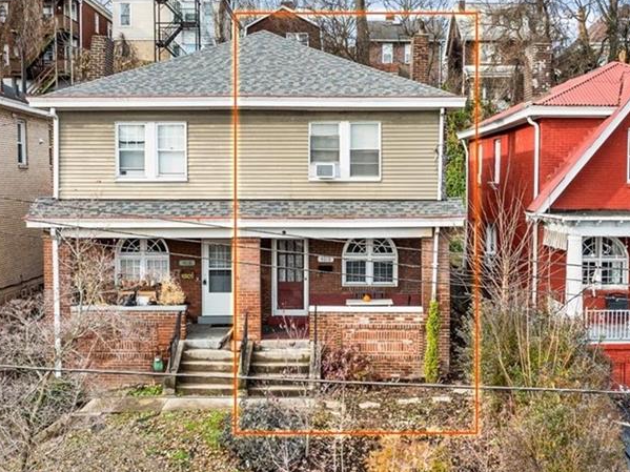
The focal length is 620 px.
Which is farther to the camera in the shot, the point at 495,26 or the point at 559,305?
the point at 495,26

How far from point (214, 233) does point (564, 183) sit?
9118 mm

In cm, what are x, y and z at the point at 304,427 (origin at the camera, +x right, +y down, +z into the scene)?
(-19, 352, 1150)

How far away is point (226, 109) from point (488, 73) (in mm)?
26032

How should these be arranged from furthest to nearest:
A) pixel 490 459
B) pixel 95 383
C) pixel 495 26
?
pixel 495 26, pixel 95 383, pixel 490 459

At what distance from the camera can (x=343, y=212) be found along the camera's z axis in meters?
15.0

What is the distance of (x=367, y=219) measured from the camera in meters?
14.7

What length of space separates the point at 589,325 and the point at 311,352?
6939 millimetres

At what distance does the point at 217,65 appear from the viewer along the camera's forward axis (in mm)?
16981

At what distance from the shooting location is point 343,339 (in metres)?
14.7

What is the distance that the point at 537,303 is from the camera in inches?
645

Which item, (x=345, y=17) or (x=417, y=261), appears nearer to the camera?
(x=417, y=261)

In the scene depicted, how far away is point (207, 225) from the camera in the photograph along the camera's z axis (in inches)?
578

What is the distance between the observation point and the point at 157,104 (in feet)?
50.6

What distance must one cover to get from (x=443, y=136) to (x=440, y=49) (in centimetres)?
2599

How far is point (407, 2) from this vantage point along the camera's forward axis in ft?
136

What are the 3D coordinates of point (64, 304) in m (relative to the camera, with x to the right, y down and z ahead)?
(-5.99, 1.63, 14.97)

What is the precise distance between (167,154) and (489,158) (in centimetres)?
1221

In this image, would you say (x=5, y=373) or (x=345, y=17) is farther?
(x=345, y=17)

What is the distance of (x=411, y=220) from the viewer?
14.7 m

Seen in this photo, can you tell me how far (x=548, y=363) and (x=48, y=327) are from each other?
34.3 ft

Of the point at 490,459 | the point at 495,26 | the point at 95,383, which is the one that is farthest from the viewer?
the point at 495,26

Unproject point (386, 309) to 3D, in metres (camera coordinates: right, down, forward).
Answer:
(1.70, 1.74, 14.75)
